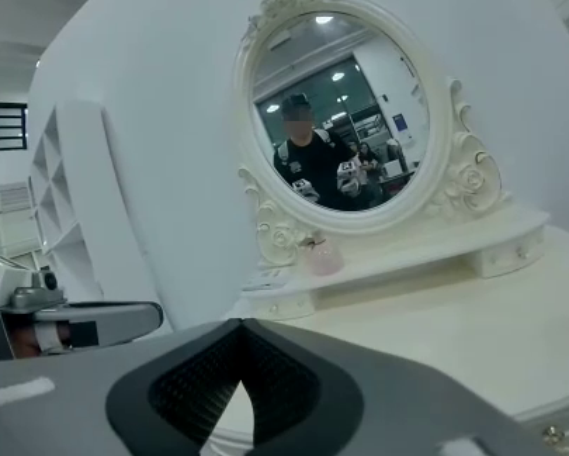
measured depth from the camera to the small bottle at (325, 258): 493 millimetres
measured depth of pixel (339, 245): 563 millimetres
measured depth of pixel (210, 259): 746 millimetres
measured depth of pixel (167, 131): 673 millimetres
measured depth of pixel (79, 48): 744 millimetres
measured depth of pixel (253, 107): 558 millimetres
